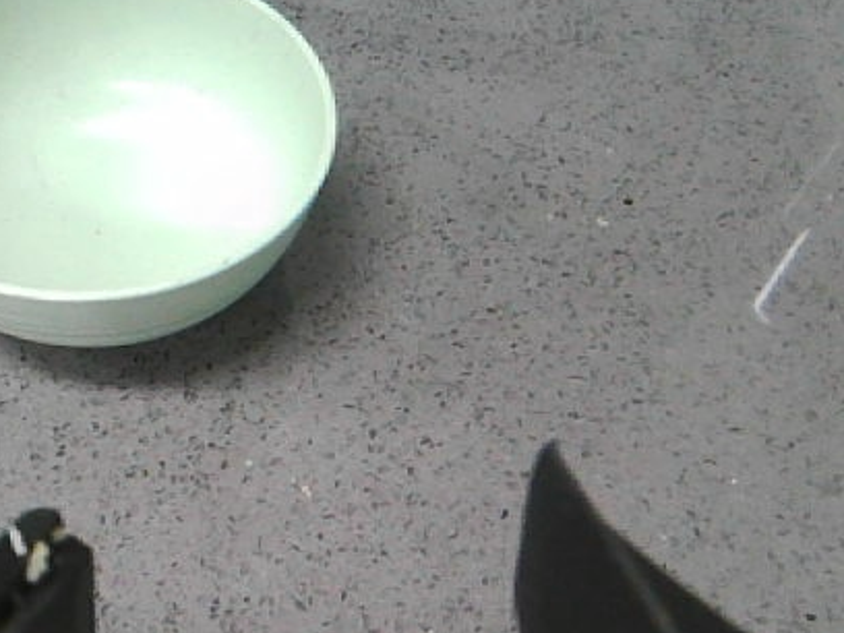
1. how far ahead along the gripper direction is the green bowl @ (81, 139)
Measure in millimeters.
235 millimeters
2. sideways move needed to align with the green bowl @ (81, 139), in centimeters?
Left by 7.0 centimeters
